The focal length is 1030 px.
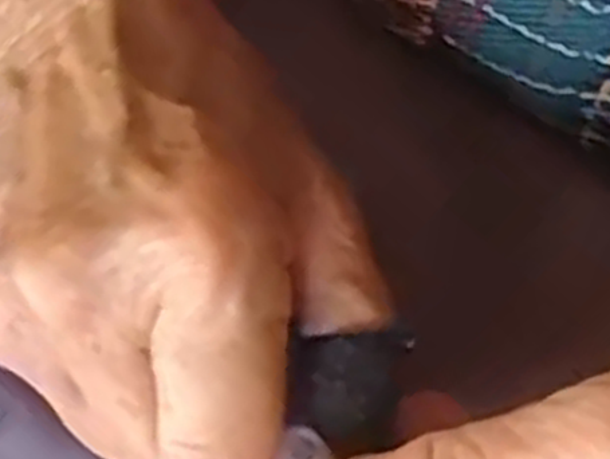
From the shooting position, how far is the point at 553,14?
21.9 centimetres

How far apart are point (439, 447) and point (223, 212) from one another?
5.5 cm

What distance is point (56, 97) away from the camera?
193 mm

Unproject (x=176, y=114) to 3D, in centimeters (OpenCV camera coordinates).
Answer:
(-2.2, -2.0, 18.0)

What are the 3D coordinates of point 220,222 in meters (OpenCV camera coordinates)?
(-0.014, -0.001, 0.165)

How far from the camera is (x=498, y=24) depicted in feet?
0.76

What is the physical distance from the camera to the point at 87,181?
0.573ft

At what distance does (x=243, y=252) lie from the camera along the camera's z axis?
6.56 inches

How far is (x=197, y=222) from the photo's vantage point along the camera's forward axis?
164 mm

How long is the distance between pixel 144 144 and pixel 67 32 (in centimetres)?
3.7

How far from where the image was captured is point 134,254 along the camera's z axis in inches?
6.43

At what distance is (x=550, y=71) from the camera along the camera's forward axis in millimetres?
234

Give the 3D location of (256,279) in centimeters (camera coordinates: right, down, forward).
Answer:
(-0.8, 0.8, 16.9)

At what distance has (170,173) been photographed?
169mm
